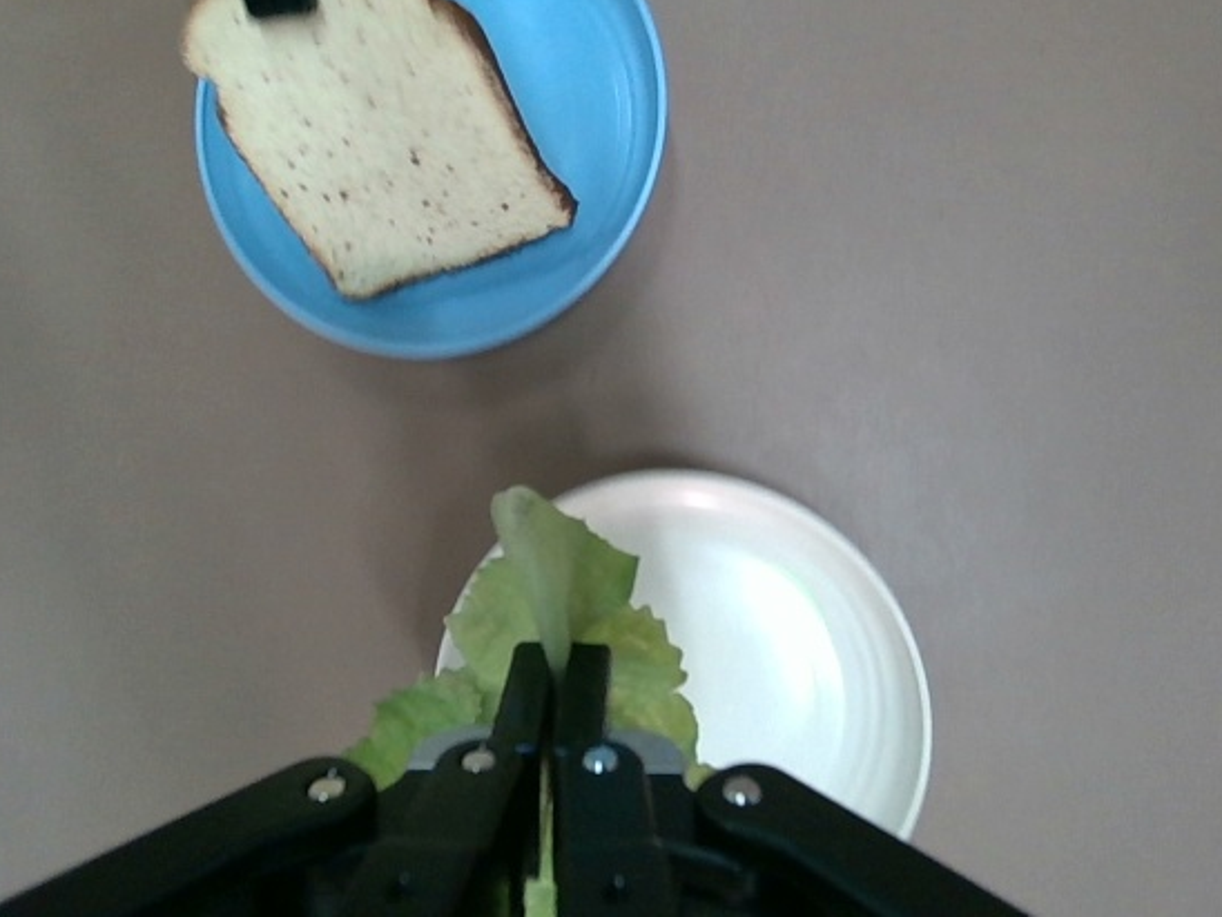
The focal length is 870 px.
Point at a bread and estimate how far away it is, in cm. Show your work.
Pixel: (366, 108)
Opposite edges: (259, 179), (488, 43)
Apparent size = √((488 - 259)² + (179 - 43)²) = 266 px
Actual size ≈ 10.6 cm
Depth = focal length · actual size / apparent size = 870 · 10.6 / 266 = 34.7 cm
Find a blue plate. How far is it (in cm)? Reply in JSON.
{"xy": [556, 1], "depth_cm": 35.5}
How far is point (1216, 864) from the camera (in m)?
0.345
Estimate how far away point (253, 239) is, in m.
0.362
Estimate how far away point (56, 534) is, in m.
0.396
